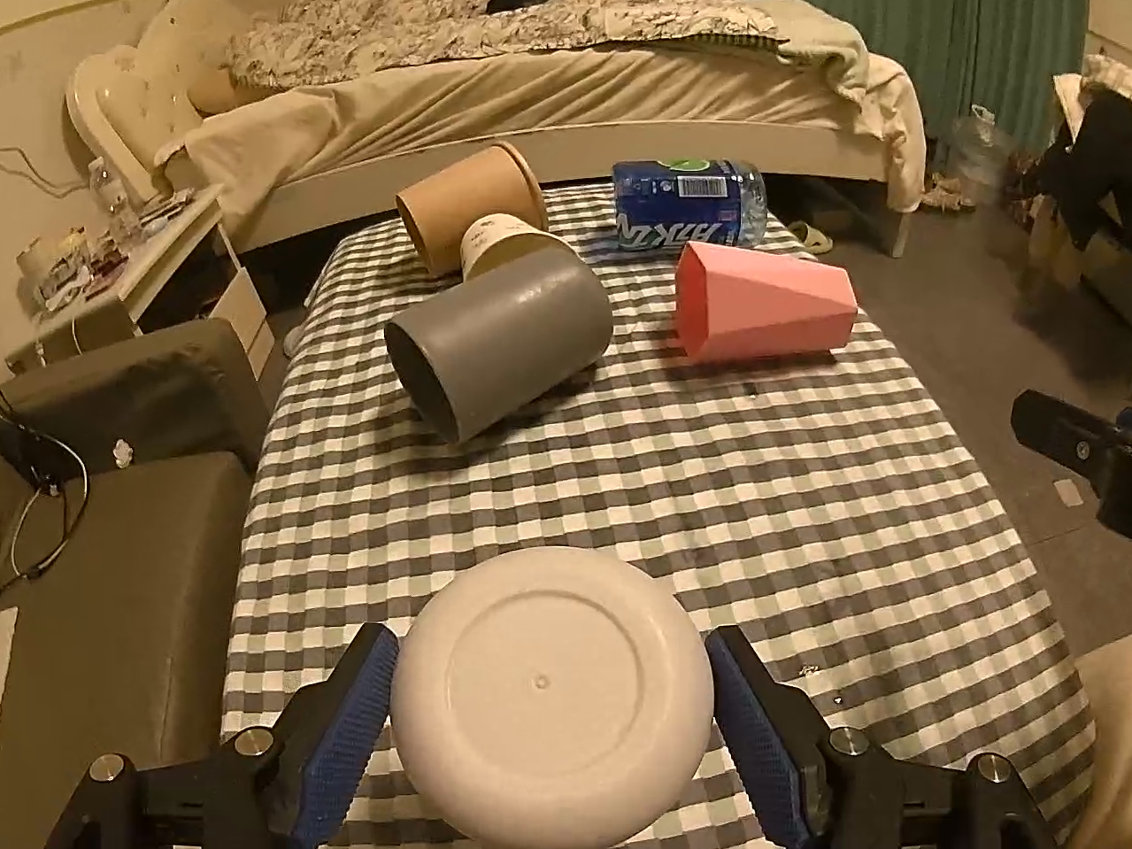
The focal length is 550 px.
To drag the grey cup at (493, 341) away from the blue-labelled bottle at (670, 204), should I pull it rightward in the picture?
no
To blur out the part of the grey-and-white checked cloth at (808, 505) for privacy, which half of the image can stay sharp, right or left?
left
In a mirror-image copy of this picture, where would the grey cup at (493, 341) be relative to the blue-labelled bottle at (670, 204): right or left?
right
